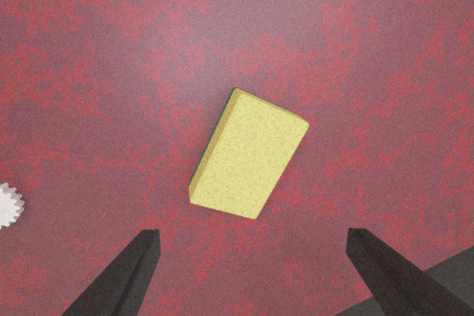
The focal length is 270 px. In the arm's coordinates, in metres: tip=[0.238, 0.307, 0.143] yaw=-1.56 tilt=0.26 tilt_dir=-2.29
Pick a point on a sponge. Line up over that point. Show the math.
Sponge: pixel (245, 154)
Going straight down, the gripper lands at: (211, 127)
Gap right in the image ≈ 0.023 m
Gap up in the image ≈ -0.013 m
Image right, in the arm's axes = (cos(yaw), sin(yaw)) = (cos(-1.56), sin(-1.56)) = (0.011, -1.000)
Image up, in the arm's axes = (-sin(yaw), cos(yaw)) = (1.000, 0.011)
Move = gap right × image right + gap up × image up = 0.023 × (0.011, -1.000) + (-0.013) × (1.000, 0.011) = (-0.013, -0.023) m
Target = tip + move = (0.238, 0.307) + (-0.013, -0.023) = (0.225, 0.284) m
Length of the move = √((-0.013)² + (-0.023)²) = 0.026 m
Lined up to begin with (within 0.02 m)? 0.026 ≥ 0.02, so no
